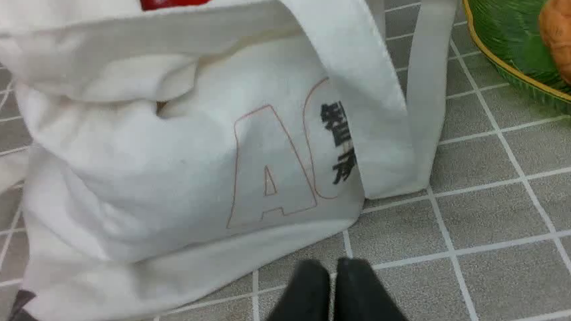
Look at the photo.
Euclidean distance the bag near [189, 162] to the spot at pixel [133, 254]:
68 millimetres.
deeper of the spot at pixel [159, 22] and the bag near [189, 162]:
The bag near [189, 162].
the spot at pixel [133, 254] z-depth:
270 millimetres.
